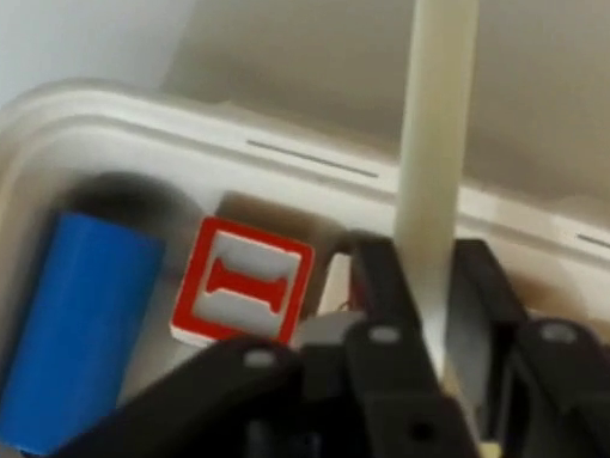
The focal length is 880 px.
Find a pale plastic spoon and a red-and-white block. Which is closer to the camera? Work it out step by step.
Pale plastic spoon: at (437, 85), depth ≈ 16.1 cm
Red-and-white block: at (242, 282), depth ≈ 22.3 cm
Depths: 16.1 < 22.3
Closer to the camera: pale plastic spoon
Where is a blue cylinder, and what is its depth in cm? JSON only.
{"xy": [80, 329], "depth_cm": 22.0}
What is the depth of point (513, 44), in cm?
26.5
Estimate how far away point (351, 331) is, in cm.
13.1
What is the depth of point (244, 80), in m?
0.260
